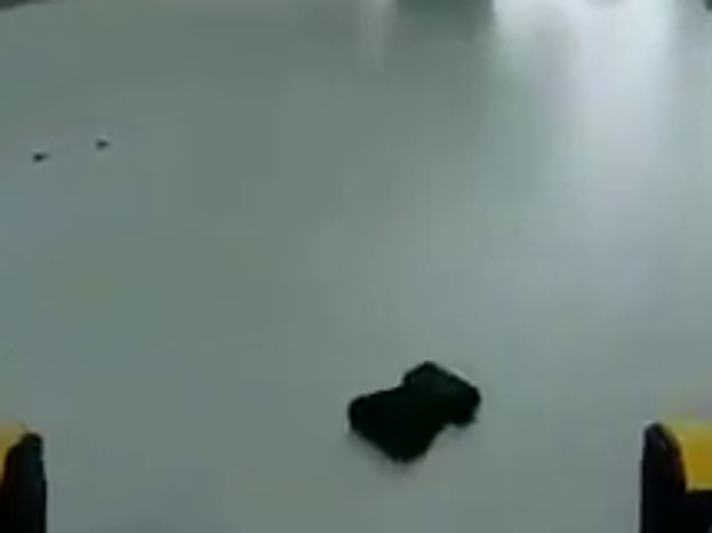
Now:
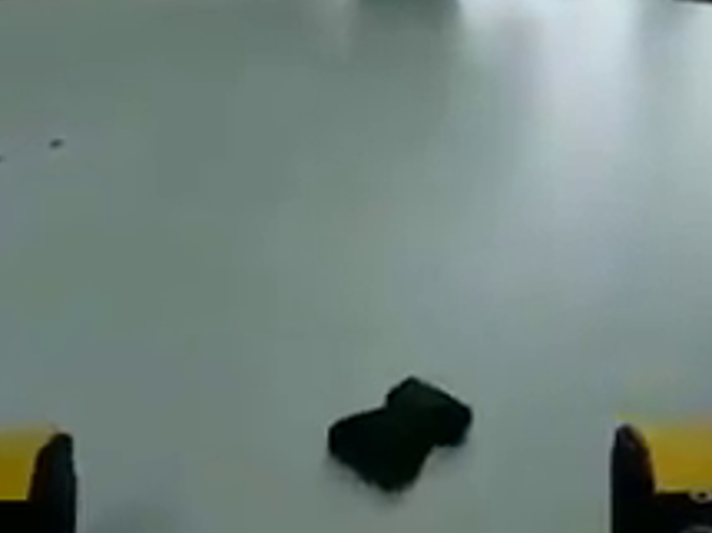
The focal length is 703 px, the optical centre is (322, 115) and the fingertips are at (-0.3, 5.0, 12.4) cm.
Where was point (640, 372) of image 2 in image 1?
[673, 382]
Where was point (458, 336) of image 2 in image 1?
[479, 336]
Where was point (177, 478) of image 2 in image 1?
[192, 470]
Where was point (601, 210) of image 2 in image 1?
[634, 221]
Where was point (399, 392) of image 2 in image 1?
[415, 375]
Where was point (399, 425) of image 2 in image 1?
[412, 403]
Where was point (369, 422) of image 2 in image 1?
[386, 399]
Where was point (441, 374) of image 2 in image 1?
[457, 362]
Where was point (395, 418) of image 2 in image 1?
[410, 397]
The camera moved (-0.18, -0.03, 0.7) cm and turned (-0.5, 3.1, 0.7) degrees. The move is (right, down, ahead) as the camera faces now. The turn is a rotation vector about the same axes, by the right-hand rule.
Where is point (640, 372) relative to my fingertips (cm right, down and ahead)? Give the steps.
In image 1: (673, 382)
Lens distortion: too large to triangulate
Depth by eye: about 16.5 cm
Right of the camera: about 8.5 cm
Down from the camera: about 6.9 cm
Offset = (right, down, depth) - fingertips = (8.5, 6.9, 16.5) - (-0.3, 5.0, 12.4) = (8.8, 1.9, 4.1) cm
If I closed now, would that point be between the fingertips? no
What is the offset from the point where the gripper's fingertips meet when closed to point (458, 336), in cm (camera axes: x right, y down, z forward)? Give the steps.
In image 1: (479, 336)
Lens distortion: too large to triangulate
Depth by eye: about 18.9 cm
Right of the camera: about 3.8 cm
Down from the camera: about 6.2 cm
Offset = (right, down, depth) - fingertips = (3.8, 6.2, 18.9) - (-0.3, 5.0, 12.4) = (4.1, 1.2, 6.5) cm
If I closed now, would that point be between the fingertips? no
